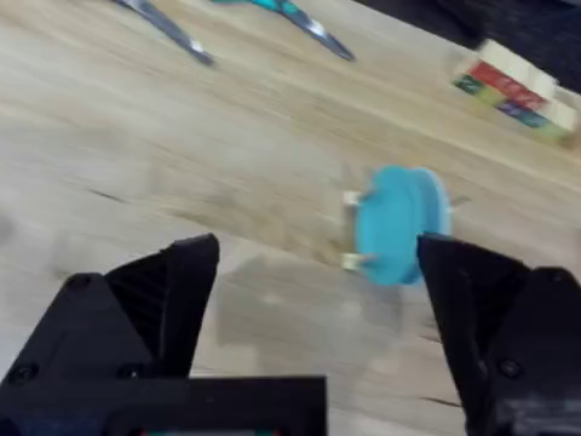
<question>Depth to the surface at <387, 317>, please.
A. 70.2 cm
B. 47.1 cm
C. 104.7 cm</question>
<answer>B</answer>
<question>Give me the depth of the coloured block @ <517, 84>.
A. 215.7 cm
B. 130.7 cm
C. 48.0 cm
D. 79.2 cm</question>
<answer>C</answer>
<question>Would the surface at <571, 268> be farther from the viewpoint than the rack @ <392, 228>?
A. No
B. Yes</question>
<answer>B</answer>
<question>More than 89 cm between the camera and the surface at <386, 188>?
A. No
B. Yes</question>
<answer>A</answer>
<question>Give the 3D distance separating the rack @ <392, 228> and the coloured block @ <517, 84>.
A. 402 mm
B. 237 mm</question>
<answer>B</answer>
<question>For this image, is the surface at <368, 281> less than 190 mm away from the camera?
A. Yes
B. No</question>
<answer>B</answer>
